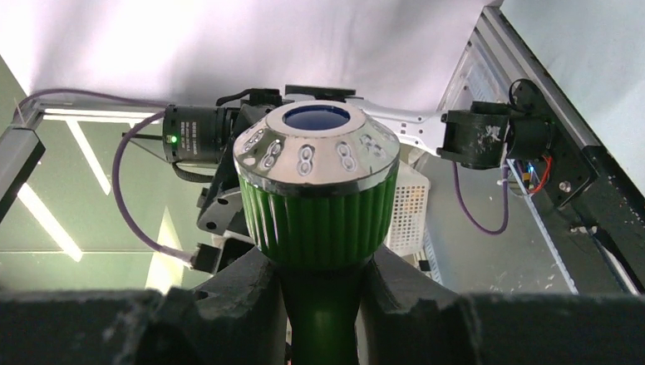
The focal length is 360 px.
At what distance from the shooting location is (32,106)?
0.750 metres

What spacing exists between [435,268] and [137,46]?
80.7 cm

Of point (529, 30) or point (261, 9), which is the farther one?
point (261, 9)

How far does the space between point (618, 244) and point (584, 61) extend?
9.01 inches

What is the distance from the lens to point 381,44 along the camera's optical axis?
724mm

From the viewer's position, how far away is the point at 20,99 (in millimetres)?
837

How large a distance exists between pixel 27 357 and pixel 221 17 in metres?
0.727

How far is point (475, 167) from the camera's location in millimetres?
469

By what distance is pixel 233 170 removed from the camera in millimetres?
246

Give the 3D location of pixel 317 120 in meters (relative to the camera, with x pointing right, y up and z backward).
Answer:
(-0.001, 0.015, -0.087)

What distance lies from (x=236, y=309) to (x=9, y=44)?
902mm

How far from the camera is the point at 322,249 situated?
0.270ft

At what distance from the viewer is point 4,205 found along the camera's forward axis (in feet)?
2.039

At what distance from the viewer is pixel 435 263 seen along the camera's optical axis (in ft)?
2.797

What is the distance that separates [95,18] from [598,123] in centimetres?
81.8

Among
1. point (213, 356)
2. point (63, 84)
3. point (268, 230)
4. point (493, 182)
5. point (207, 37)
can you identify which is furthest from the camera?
point (63, 84)

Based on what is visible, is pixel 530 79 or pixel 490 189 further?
pixel 490 189

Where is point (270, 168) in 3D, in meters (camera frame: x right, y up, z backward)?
(-0.011, 0.003, -0.077)

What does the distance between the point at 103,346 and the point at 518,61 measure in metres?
0.671

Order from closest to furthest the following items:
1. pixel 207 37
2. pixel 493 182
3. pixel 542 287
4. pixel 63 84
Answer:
pixel 542 287
pixel 493 182
pixel 207 37
pixel 63 84

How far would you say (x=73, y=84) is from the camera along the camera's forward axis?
756mm

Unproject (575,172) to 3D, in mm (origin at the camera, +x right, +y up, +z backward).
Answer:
(318, 13, -444)

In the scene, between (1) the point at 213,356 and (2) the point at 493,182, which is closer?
(1) the point at 213,356
